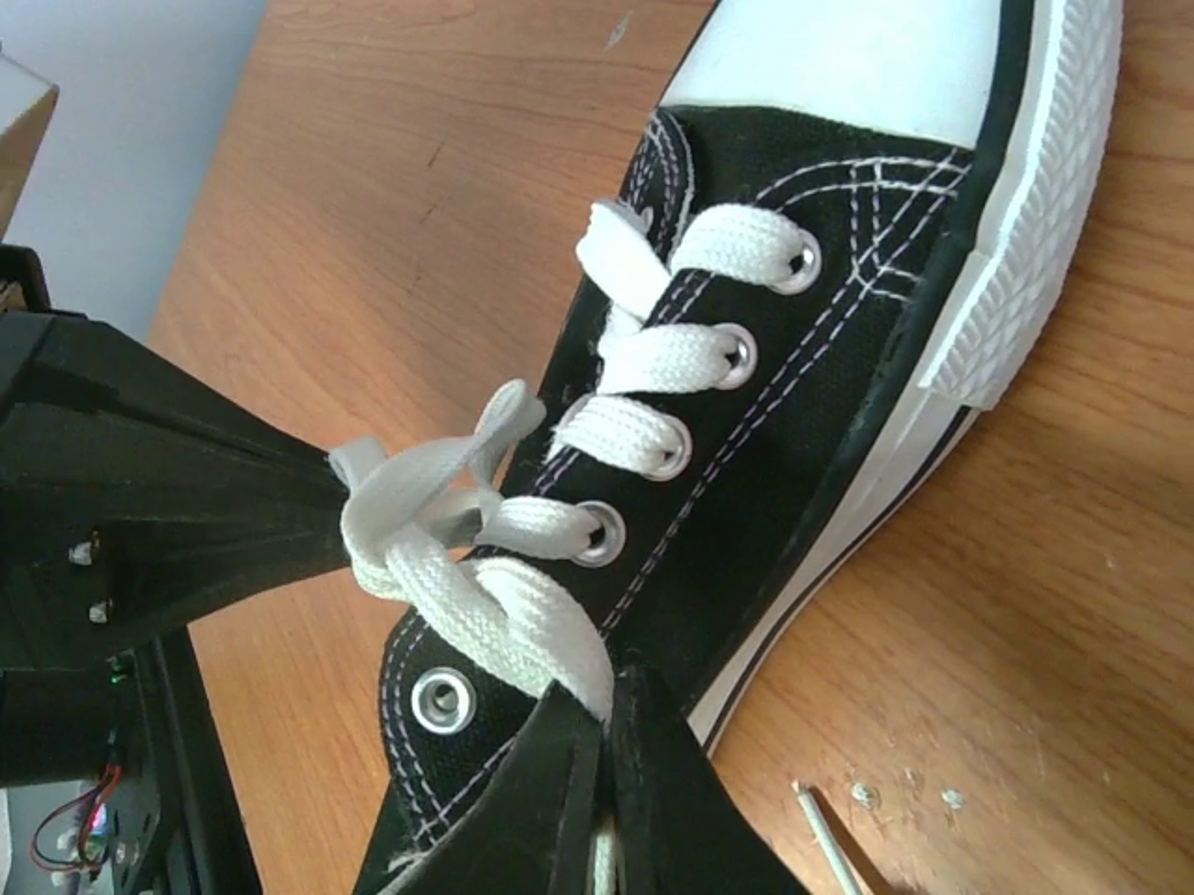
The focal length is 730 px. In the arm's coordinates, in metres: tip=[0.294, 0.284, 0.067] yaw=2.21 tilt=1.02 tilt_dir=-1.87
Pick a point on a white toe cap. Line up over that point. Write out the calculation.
White toe cap: at (849, 56)
Going straight down, the gripper lands at: (824, 699)
Gap right in the picture ≈ 0.037 m
Gap up in the picture ≈ 0.091 m
Picture right, in the arm's axes = (cos(yaw), sin(yaw)) = (cos(2.21), sin(2.21)) = (-0.597, 0.803)
Picture up, in the arm's axes = (-sin(yaw), cos(yaw)) = (-0.803, -0.597)
Move = gap right × picture right + gap up × picture up = 0.037 × (-0.597, 0.803) + 0.091 × (-0.803, -0.597) = (-0.095, -0.025) m
Target = tip + move = (0.294, 0.284) + (-0.095, -0.025) = (0.199, 0.259) m
Length of the move = √((-0.095)² + (-0.025)²) = 0.098 m
Lined up to begin with (within 0.02 m)? 0.098 ≥ 0.02, so no
